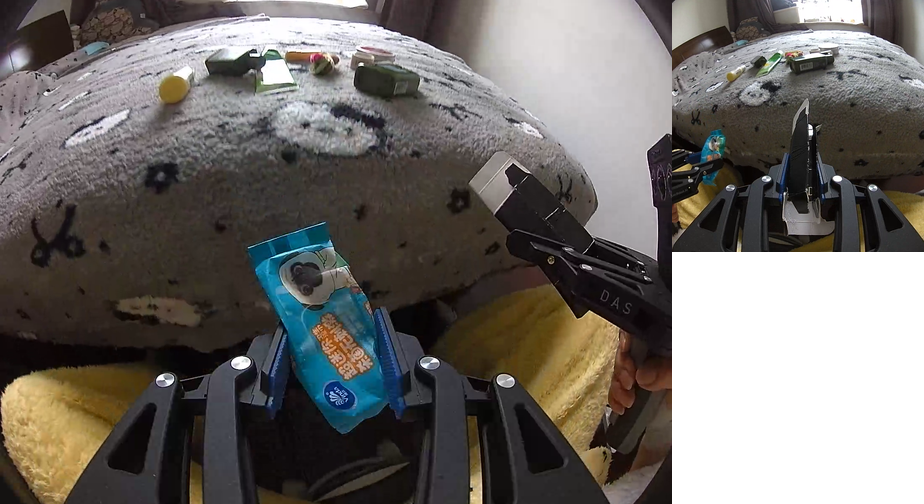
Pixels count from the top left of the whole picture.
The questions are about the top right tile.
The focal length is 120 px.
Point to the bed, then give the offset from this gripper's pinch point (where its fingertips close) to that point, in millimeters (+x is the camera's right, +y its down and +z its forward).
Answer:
[858, 100], offset (90, -77, 36)

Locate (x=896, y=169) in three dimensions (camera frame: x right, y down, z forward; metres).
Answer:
(0.214, 0.093, 0.180)

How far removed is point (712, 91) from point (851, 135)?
412 mm

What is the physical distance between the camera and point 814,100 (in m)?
0.186

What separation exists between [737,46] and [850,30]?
154.4cm

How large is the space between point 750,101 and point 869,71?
10.49 inches

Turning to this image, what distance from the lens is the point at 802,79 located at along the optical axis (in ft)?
0.721

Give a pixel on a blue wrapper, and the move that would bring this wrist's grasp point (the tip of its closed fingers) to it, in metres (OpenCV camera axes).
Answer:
(713, 147), offset (-0.143, -0.003, 0.030)

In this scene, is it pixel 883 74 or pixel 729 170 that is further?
pixel 729 170

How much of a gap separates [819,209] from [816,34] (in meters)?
1.008

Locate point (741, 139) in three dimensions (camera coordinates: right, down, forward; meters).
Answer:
(-0.126, 0.029, 0.244)

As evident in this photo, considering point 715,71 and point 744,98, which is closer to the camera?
point 744,98

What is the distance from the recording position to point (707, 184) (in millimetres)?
133

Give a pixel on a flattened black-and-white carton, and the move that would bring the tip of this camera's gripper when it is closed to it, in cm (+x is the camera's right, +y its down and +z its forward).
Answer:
[800, 155], offset (-0.1, -1.4, -3.4)

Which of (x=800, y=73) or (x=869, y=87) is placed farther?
(x=800, y=73)

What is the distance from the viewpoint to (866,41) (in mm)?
472

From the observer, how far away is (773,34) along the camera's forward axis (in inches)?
54.54

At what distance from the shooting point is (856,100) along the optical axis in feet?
0.546

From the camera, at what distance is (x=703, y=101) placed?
287 millimetres

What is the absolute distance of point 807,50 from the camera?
0.387 meters
